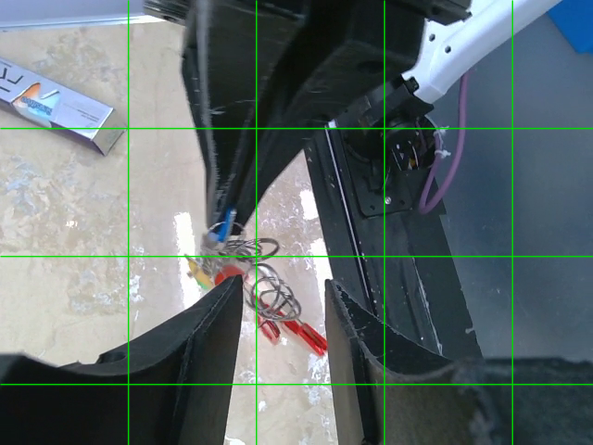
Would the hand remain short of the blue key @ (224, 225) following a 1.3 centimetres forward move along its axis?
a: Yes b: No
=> a
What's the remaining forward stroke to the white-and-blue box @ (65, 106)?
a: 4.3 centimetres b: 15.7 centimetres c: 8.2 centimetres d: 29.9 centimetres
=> d
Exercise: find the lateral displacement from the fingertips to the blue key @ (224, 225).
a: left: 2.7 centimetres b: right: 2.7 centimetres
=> a
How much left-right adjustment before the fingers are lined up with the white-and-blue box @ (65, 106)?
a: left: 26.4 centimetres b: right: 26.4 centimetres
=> a
